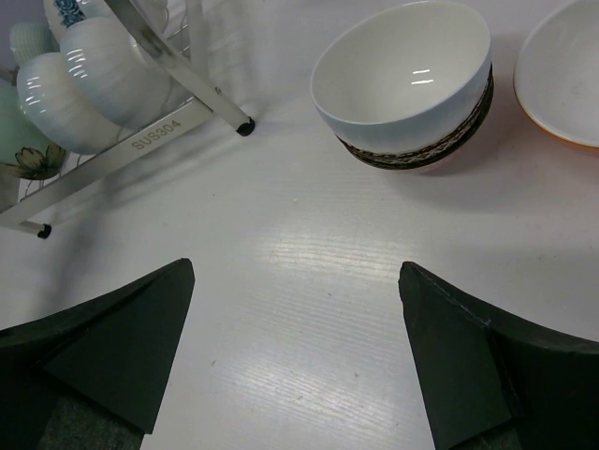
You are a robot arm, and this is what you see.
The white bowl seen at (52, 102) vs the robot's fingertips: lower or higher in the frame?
higher

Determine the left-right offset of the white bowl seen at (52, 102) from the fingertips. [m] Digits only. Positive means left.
0.266

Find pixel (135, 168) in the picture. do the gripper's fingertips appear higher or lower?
lower

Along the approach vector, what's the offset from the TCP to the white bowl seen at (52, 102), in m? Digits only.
0.261

